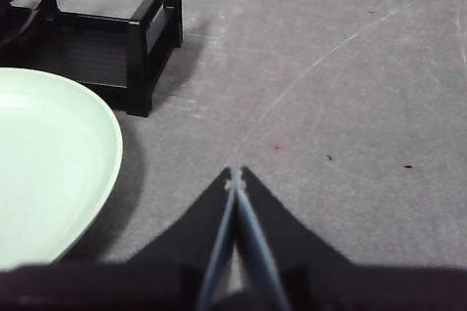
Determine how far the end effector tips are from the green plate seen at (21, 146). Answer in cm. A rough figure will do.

Roughly 22 centimeters.

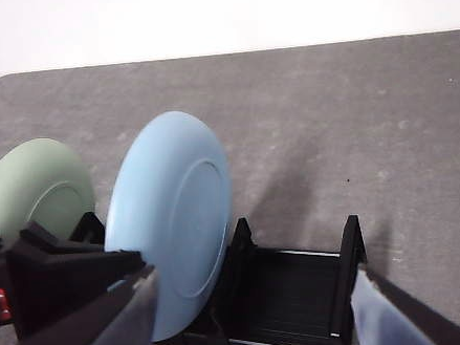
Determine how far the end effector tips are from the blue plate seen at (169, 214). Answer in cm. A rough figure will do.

Roughly 21 centimeters.

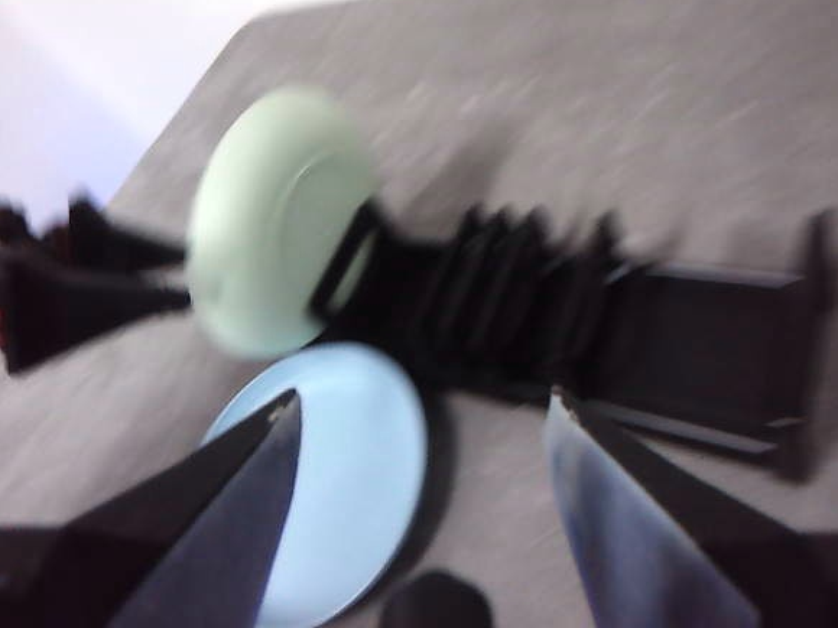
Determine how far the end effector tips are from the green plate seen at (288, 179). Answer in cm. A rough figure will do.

Roughly 31 centimeters.

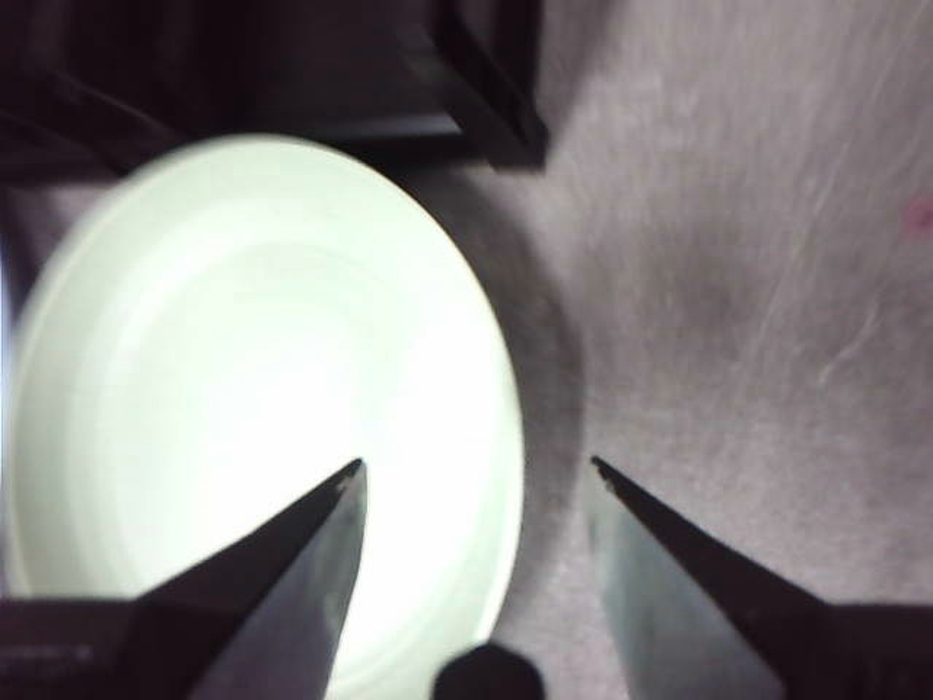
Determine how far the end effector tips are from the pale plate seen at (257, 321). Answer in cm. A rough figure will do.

Roughly 14 centimeters.

